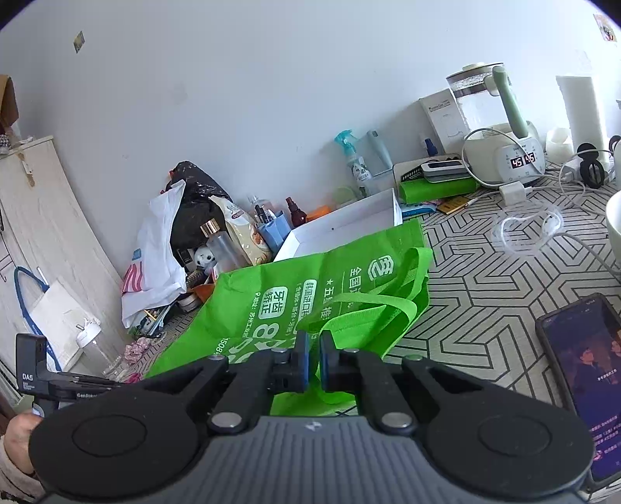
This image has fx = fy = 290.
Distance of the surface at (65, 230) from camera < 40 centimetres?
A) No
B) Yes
A) No

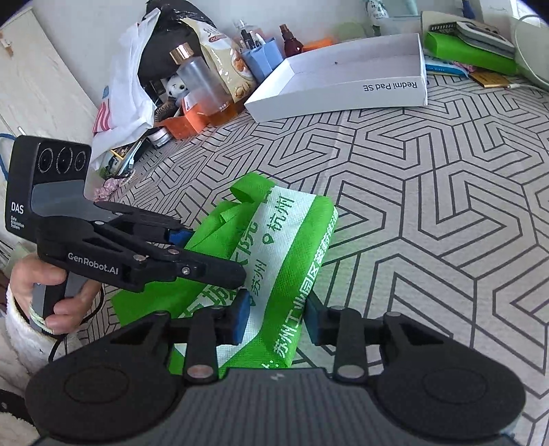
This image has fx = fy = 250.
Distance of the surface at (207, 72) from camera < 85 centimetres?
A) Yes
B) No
A) Yes

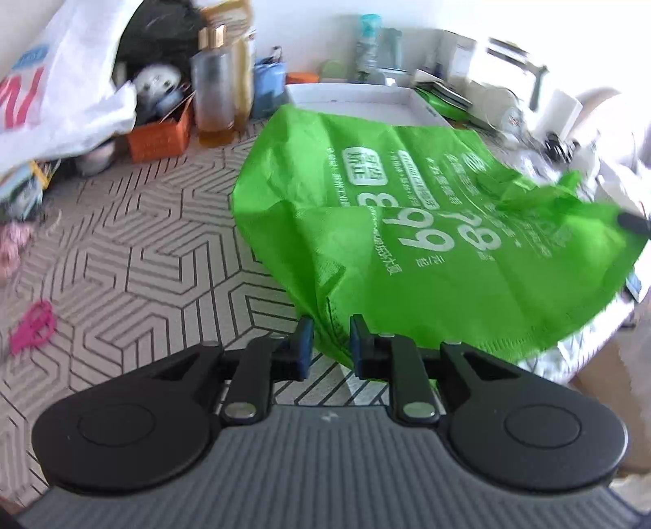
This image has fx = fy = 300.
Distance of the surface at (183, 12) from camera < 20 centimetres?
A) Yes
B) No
B) No

